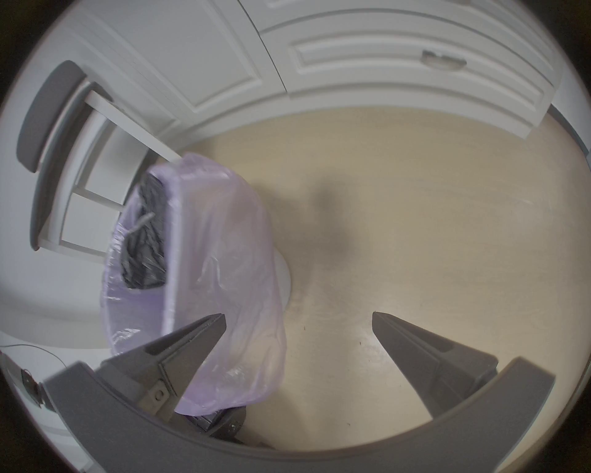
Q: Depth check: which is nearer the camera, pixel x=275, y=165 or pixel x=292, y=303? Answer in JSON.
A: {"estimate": "pixel x=292, y=303"}
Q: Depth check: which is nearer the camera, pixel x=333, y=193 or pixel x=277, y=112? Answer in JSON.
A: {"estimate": "pixel x=333, y=193"}
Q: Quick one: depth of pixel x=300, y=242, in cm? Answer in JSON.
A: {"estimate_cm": 31.6}
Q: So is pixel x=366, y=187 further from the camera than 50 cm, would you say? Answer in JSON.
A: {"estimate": false}
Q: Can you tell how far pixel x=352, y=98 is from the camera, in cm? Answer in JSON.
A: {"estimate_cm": 34.0}
